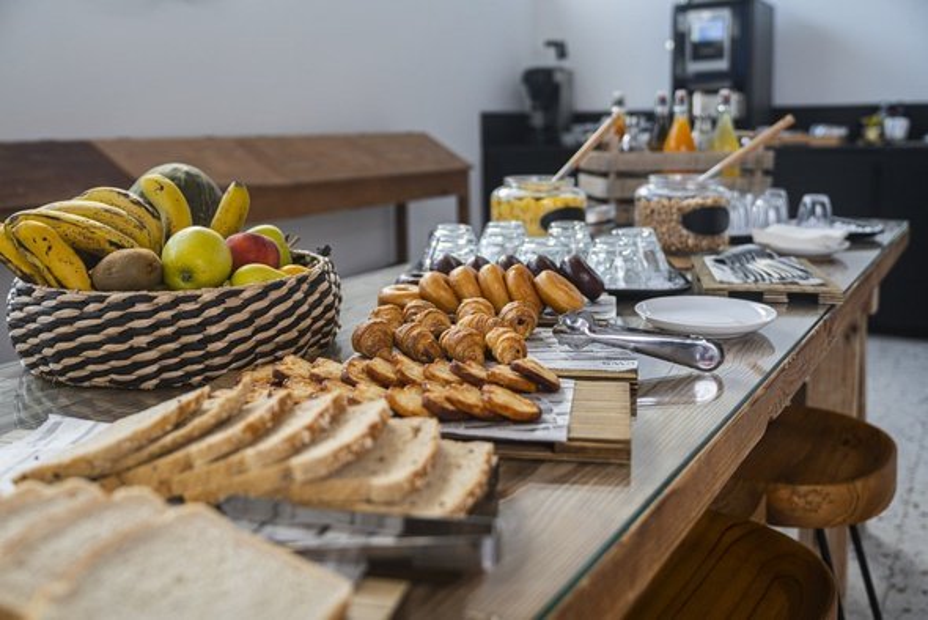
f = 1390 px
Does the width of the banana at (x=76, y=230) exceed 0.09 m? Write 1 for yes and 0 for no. 0
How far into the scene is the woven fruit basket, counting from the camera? about 1.6 m
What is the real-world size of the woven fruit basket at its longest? about 0.4 m
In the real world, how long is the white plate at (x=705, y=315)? about 0.2 m
